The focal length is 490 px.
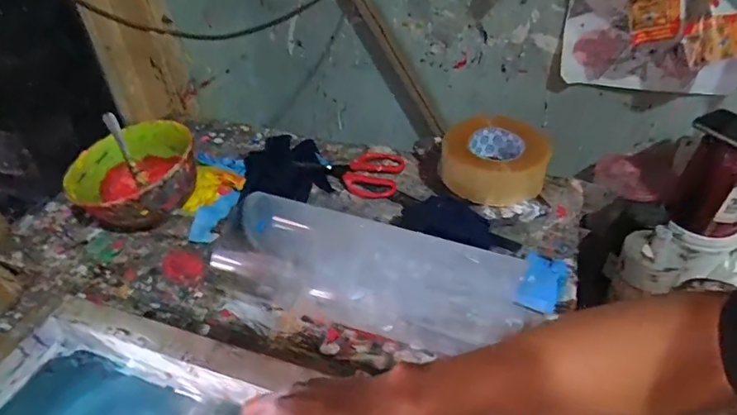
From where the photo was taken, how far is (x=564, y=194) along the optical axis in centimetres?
67.8

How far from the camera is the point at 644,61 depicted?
2.795ft

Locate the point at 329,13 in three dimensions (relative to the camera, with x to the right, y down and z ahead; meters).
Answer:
(-0.081, -0.399, 1.002)

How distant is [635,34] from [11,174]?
118.0cm

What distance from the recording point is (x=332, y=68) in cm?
107.2

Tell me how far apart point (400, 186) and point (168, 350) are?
396 millimetres

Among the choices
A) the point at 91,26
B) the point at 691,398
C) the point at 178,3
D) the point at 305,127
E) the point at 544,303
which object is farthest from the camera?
the point at 305,127

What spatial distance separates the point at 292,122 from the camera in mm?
1151

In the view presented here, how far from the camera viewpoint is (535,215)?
633 millimetres

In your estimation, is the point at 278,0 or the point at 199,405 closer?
the point at 199,405

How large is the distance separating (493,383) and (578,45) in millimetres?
753

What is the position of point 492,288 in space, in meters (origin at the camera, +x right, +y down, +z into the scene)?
(0.137, 0.090, 0.540)

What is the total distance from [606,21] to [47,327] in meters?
0.942

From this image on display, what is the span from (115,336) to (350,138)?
744mm

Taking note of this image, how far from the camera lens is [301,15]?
101.7 cm

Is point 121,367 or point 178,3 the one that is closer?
point 121,367

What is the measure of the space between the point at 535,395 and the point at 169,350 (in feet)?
1.128

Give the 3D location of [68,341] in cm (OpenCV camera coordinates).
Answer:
(-32.6, 14.5, 53.0)

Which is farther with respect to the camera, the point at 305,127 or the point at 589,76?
the point at 305,127

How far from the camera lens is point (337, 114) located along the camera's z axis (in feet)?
3.688

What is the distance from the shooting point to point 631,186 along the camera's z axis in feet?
2.978

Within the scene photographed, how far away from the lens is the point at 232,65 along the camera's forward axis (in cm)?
108.7

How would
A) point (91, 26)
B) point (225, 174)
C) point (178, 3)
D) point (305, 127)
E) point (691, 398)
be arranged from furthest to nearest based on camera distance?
point (305, 127)
point (178, 3)
point (91, 26)
point (225, 174)
point (691, 398)
